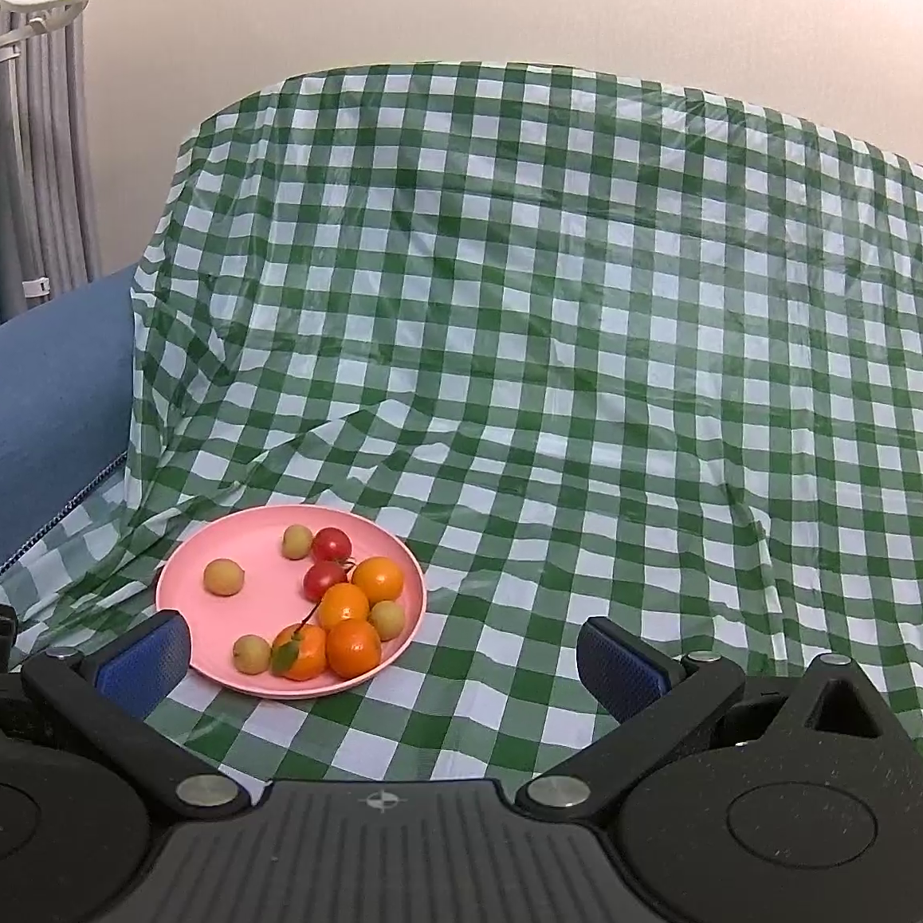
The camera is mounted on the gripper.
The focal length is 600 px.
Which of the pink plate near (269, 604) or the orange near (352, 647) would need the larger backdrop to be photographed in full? the pink plate
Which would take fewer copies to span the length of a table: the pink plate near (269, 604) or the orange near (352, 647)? the pink plate
